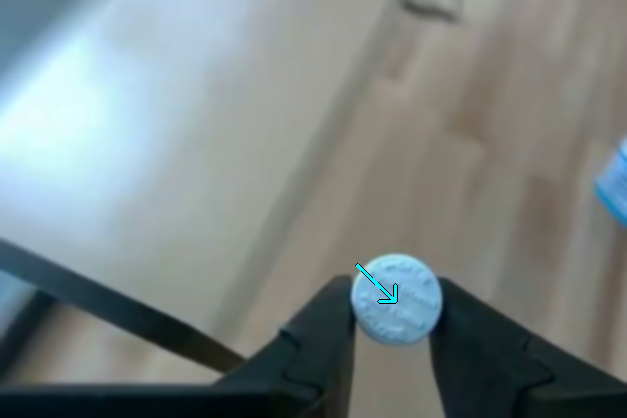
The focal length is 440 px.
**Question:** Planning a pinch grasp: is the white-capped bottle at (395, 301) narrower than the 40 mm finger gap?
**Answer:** Yes.

